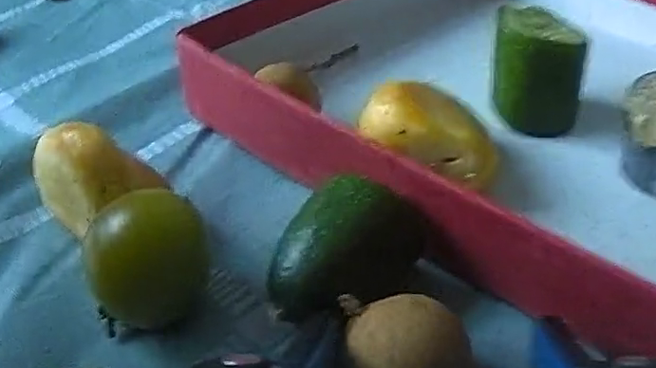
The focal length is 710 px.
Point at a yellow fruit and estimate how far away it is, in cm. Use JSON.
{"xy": [416, 120], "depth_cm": 20.9}
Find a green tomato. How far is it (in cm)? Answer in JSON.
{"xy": [147, 244], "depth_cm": 16.0}
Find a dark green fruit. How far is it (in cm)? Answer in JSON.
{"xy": [353, 240], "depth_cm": 17.2}
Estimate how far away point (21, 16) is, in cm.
33.3
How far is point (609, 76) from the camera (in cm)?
29.1
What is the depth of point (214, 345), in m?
0.17
